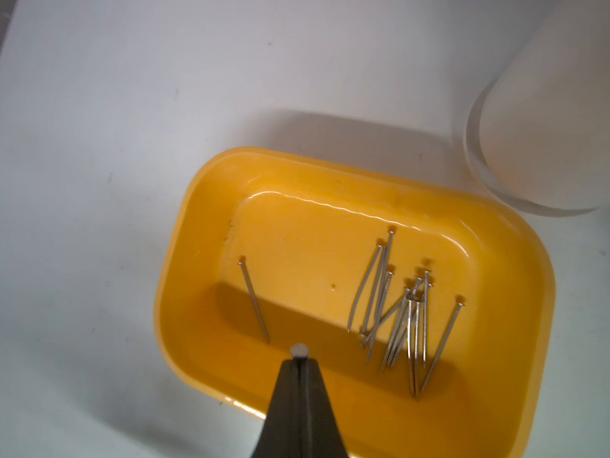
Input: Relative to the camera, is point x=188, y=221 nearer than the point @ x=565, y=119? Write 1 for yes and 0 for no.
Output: 0
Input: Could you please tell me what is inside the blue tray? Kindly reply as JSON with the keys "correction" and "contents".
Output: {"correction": "The tray is yellow-orange, not blue.", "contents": "several thin metal nails"}
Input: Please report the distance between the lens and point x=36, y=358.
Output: approximately 27.2 centimetres
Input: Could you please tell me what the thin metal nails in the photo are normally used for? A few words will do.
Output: Fastening things together, such as wood
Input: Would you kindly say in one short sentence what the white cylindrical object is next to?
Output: The white cylindrical object is next to the yellow-orange tray.
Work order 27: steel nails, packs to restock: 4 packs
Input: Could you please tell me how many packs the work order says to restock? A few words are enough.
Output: 4 packs
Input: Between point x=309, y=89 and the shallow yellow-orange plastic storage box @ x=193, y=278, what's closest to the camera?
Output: the shallow yellow-orange plastic storage box @ x=193, y=278
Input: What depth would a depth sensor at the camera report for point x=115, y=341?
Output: approximately 25.9 centimetres
